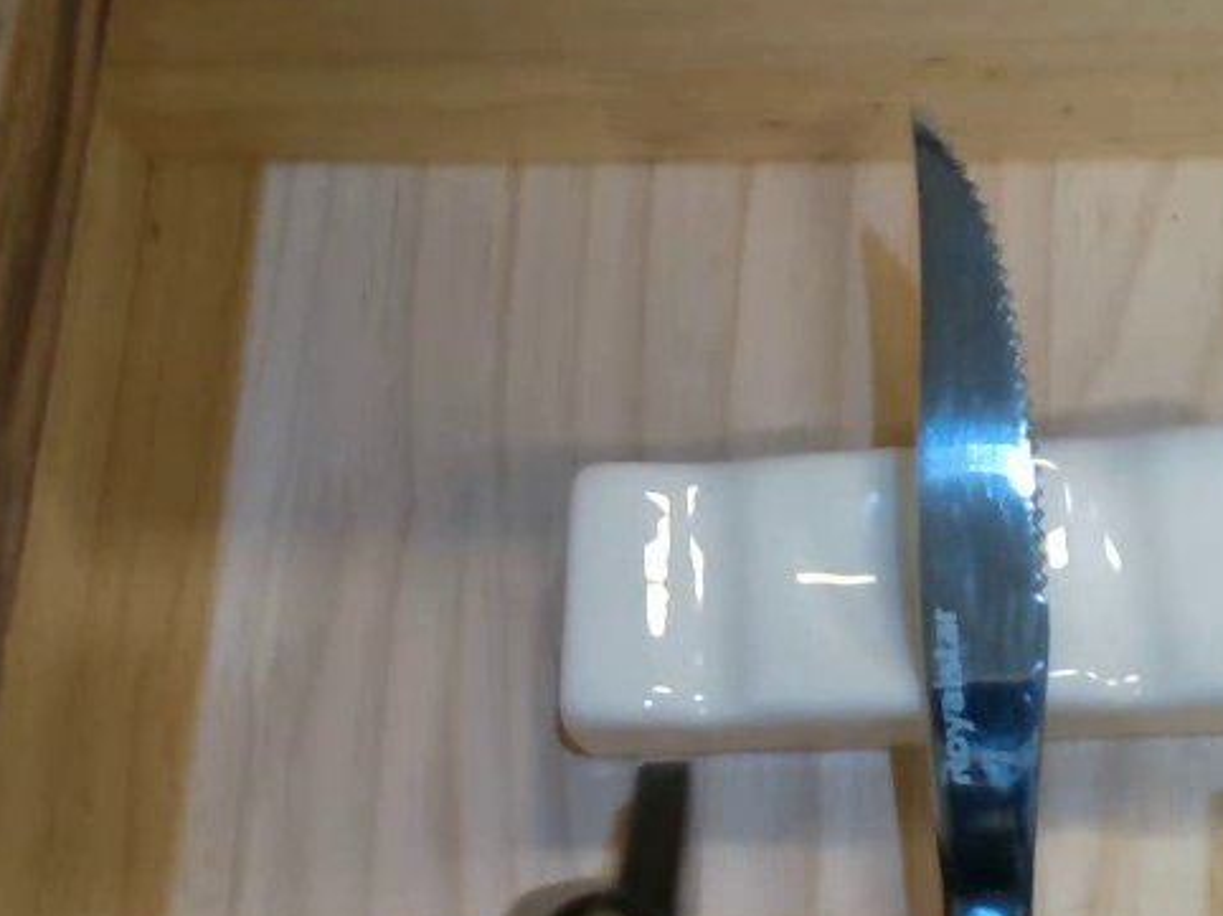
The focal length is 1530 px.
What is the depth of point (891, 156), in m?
0.26
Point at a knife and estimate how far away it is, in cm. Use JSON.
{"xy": [985, 617], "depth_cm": 21.8}
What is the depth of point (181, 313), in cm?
26.9
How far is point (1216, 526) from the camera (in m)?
0.22
